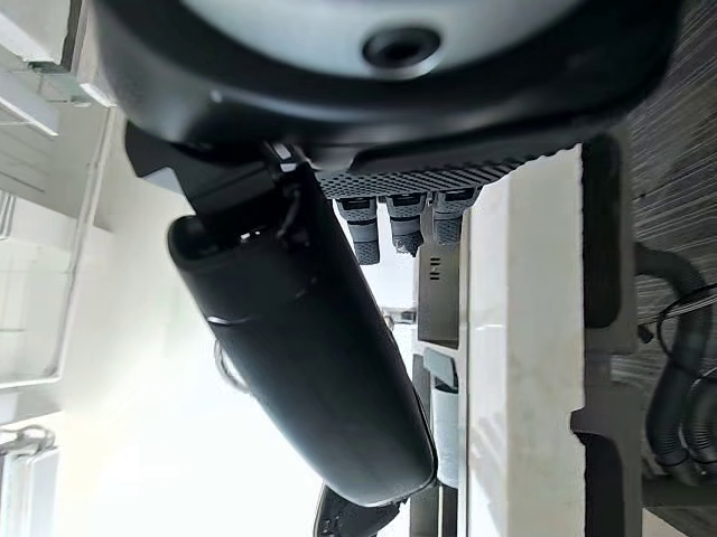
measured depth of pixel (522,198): 0.28 m
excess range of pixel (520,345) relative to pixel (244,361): 0.20 m
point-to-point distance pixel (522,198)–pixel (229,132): 0.28 m
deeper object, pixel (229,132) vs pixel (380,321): Pixel (380,321)
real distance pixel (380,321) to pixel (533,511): 0.27 m
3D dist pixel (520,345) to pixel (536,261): 0.07 m
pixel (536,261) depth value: 0.27 m
